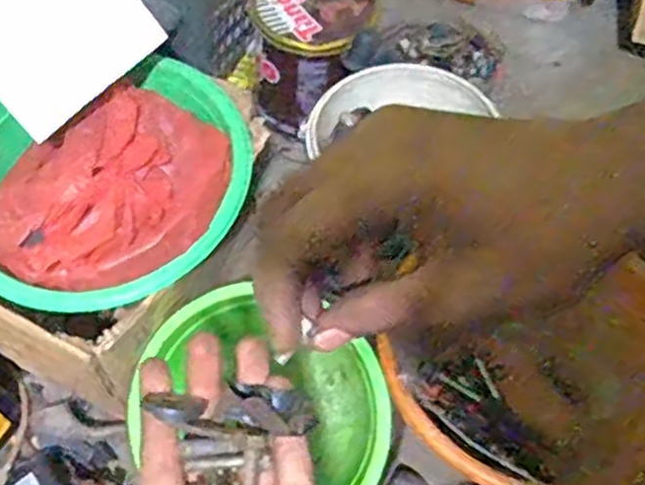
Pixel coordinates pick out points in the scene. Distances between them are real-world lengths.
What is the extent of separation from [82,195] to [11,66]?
0.13 m

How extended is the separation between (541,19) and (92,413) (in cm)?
76.0

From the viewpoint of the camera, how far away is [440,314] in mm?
272

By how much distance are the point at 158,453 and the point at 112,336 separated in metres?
0.26

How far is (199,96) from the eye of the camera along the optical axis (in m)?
0.70

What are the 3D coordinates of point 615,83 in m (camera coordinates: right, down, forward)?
(0.391, -0.213, 1.044)

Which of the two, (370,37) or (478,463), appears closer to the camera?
(478,463)

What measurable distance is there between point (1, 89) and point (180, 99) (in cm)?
16.7

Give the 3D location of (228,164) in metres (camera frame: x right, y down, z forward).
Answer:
(-0.084, -0.069, 0.652)

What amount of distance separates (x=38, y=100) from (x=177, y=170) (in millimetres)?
134

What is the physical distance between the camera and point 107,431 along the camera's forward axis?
70.9 cm

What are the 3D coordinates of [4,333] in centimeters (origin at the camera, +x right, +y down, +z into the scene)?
(-27.4, 7.9, 61.2)

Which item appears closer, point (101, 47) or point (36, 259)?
point (36, 259)

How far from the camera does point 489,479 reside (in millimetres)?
569

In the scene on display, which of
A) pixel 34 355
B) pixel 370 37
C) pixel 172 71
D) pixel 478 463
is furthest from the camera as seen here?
pixel 370 37

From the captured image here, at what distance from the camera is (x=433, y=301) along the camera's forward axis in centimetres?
27.2

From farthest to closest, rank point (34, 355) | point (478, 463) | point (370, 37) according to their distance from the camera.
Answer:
point (370, 37), point (34, 355), point (478, 463)

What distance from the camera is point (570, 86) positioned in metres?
1.07

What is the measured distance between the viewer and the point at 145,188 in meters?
0.65

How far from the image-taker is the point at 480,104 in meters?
0.74

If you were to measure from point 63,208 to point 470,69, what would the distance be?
46.3 cm

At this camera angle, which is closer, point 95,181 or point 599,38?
point 95,181

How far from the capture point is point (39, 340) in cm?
59.0
